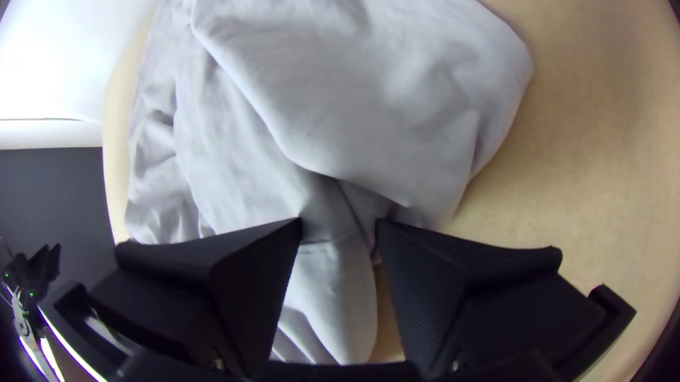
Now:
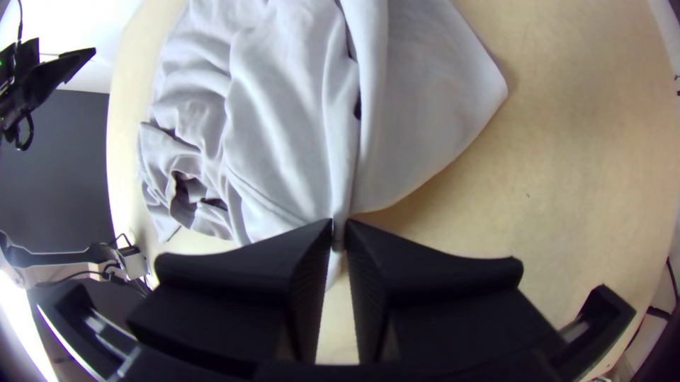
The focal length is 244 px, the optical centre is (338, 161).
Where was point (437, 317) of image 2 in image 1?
on the gripper
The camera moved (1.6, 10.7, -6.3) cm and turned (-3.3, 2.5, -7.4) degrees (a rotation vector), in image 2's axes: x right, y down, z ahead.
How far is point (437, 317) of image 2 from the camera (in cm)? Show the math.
Match in image 1: it moves with the camera, so can't triangulate
Estimated depth ~ 3.4 cm
